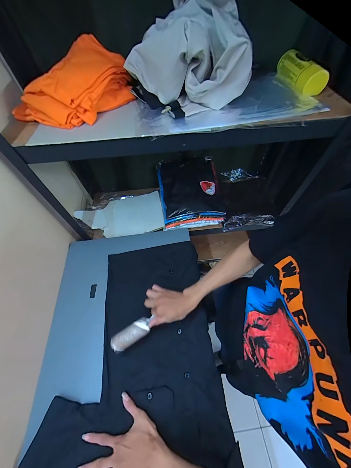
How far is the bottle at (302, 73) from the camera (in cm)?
49.2
